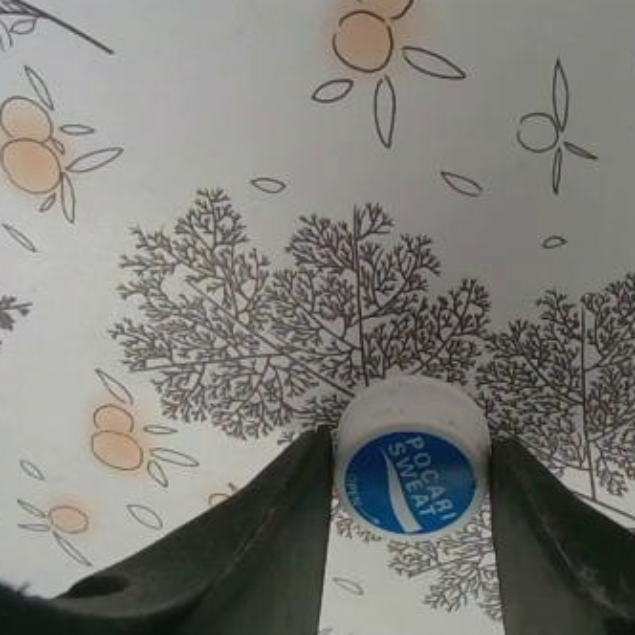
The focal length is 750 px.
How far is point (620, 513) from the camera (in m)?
0.161
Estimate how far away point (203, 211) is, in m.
0.132
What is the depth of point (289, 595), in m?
0.097
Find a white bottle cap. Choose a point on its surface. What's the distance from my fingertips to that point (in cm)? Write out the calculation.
Where the fingertips would meet: at (409, 449), depth: about 14.9 cm
White bottle cap: at (412, 440), depth: about 13.8 cm
Ahead = object depth - fingertip depth = 13.8 - 14.9 = -1.1 cm
Right of the fingertips: about 0.1 cm
Down from the fingertips: about -0.3 cm
Total distance = sqrt(ahead^2 + right^2 + down^2) = sqrt((-1.1)^2 + 0.1^2 + (-0.3)^2) = 1.1 cm
